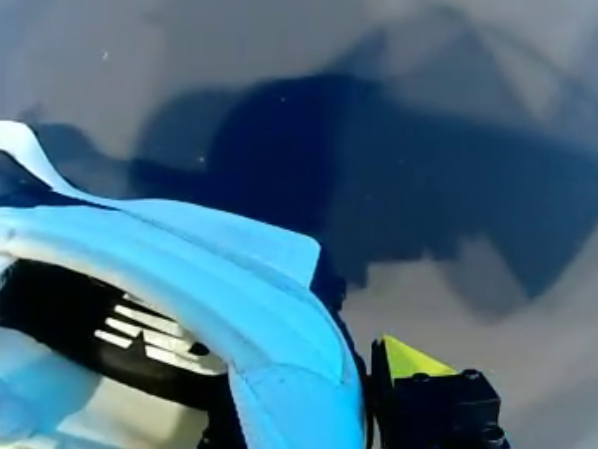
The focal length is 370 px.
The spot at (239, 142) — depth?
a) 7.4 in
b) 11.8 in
a) 7.4 in

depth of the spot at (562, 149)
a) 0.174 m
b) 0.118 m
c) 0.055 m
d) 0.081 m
a) 0.174 m

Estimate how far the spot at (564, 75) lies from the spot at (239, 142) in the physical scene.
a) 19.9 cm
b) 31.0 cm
a) 19.9 cm

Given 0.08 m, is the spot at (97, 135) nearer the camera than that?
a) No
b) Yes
a) No

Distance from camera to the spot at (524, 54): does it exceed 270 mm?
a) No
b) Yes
a) No

